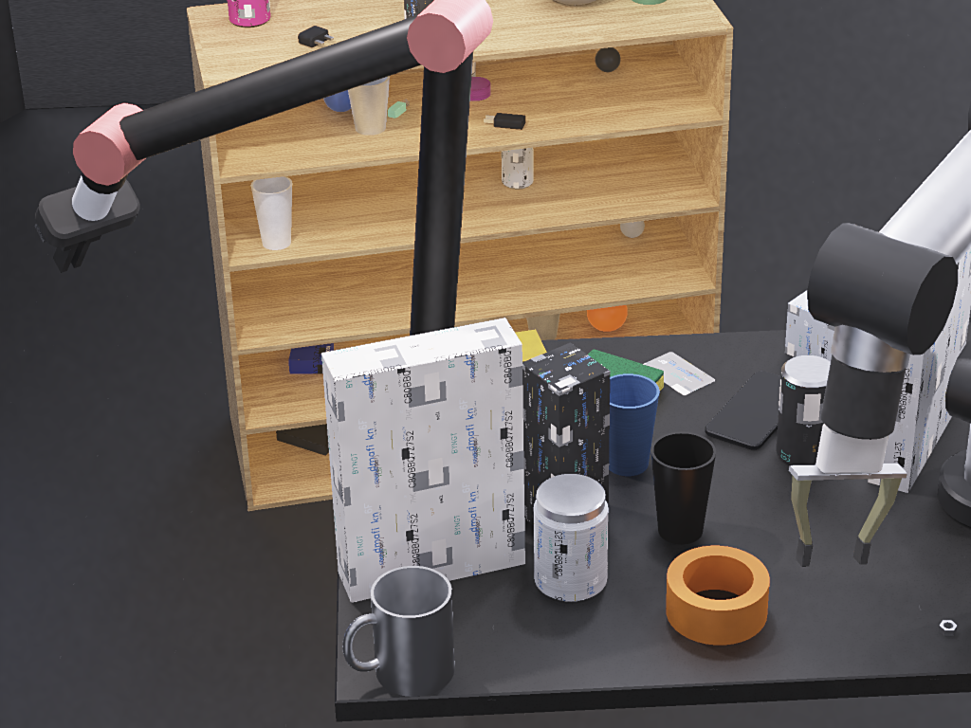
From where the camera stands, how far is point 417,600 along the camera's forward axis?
87.93 inches

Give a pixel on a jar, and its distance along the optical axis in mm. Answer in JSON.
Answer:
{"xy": [570, 537], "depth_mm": 2267}

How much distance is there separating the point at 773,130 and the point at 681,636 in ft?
8.650

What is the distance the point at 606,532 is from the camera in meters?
2.297

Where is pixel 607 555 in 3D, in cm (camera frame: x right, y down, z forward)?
(13.4, 21.1, 232.7)

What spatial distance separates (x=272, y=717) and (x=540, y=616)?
992 mm

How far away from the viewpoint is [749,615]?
88.45 inches

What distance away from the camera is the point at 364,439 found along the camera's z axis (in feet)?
7.275

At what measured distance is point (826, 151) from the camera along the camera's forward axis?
183.16 inches

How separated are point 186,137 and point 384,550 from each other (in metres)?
0.493

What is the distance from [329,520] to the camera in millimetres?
3582

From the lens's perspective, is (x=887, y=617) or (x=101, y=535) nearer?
(x=887, y=617)

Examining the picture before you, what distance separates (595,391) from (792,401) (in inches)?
11.14

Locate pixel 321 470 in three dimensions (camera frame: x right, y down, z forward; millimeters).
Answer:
(-285, 186, 3686)

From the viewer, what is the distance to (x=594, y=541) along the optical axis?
2.280 metres

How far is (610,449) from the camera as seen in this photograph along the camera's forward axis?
8.203ft

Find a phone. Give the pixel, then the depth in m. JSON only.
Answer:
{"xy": [749, 412], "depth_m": 2.603}

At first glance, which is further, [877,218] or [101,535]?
[877,218]

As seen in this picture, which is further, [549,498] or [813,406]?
[813,406]
